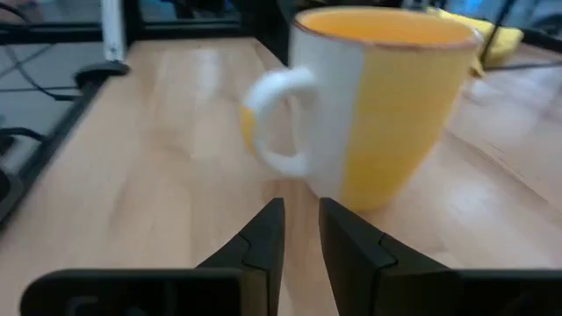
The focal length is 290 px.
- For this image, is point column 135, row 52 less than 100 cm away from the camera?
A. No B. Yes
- B
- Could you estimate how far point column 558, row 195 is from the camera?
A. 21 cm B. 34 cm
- A
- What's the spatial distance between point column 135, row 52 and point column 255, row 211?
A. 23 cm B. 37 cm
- B
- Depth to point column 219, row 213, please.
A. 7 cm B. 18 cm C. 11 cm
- B
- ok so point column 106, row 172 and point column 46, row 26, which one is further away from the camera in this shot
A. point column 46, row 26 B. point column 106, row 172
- A
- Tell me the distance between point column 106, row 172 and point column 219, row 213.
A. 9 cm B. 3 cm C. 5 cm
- A
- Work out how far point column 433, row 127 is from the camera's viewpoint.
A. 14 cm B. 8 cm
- A
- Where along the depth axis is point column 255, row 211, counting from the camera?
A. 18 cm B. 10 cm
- A
